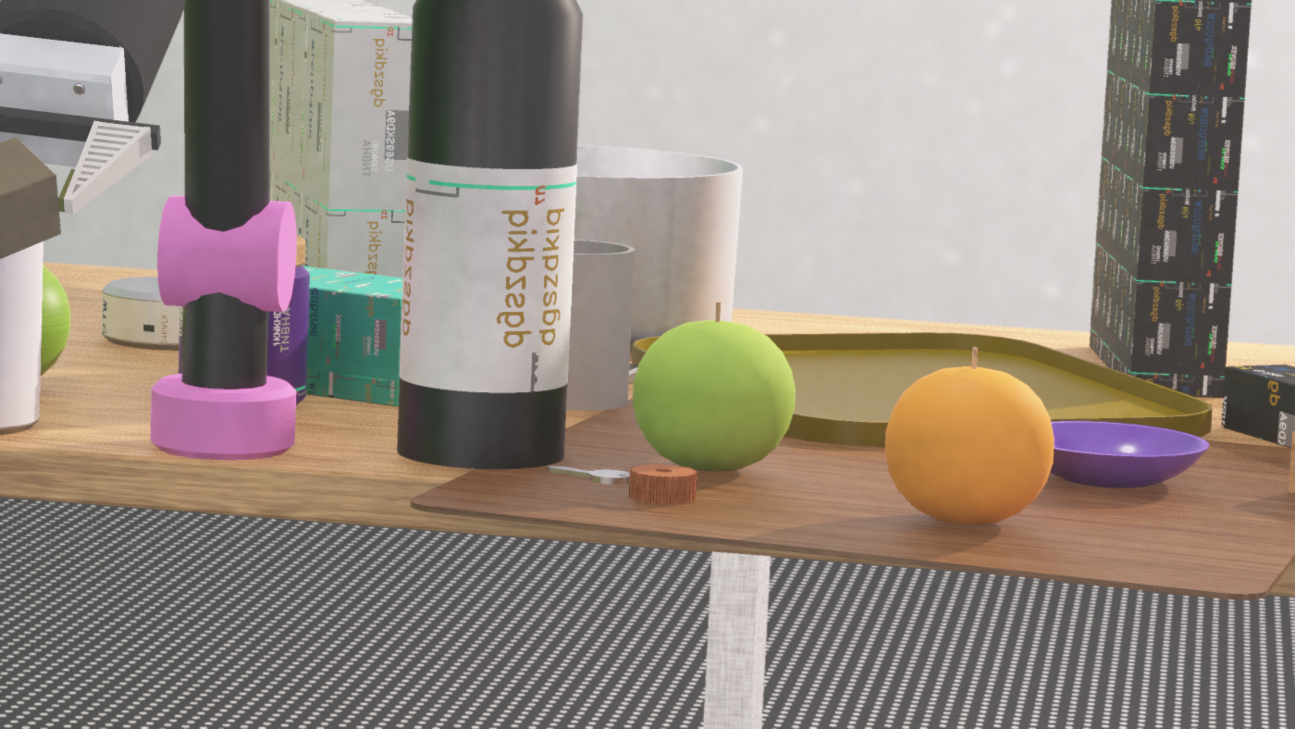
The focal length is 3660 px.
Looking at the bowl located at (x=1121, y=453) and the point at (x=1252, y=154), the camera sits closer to the bowl located at (x=1121, y=453).
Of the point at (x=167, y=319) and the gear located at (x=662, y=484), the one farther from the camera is the point at (x=167, y=319).
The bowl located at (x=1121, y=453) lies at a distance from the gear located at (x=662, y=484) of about 1.0 ft.
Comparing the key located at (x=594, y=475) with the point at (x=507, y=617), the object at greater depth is the point at (x=507, y=617).
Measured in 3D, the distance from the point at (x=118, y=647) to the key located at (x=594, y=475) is 9.9 ft.
